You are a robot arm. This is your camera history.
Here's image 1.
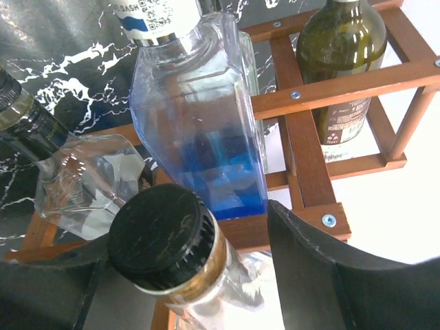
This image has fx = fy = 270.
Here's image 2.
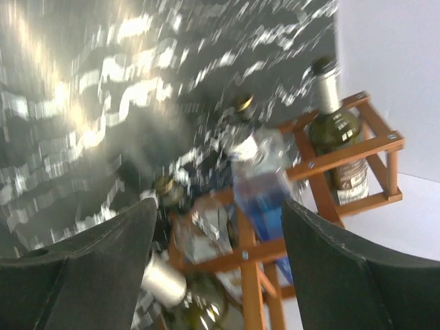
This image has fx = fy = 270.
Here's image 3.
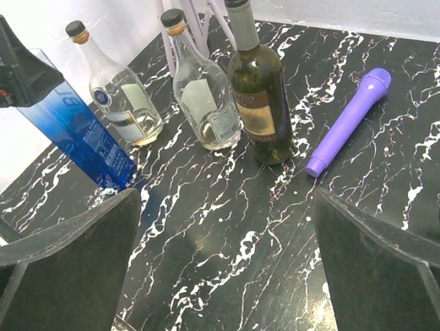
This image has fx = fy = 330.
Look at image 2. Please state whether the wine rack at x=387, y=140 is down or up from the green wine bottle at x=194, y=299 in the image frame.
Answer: Up.
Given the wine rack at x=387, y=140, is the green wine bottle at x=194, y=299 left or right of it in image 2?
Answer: Left.
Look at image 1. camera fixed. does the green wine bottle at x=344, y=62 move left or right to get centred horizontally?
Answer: Left.
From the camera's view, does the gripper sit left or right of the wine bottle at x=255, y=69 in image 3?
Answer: Left.
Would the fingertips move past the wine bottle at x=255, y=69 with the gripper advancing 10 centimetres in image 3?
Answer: No.
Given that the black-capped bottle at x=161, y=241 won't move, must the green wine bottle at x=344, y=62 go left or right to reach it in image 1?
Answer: Left.
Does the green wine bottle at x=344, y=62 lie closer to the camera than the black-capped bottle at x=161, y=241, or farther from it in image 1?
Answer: Farther.
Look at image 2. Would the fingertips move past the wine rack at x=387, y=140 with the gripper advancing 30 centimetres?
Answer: Yes.
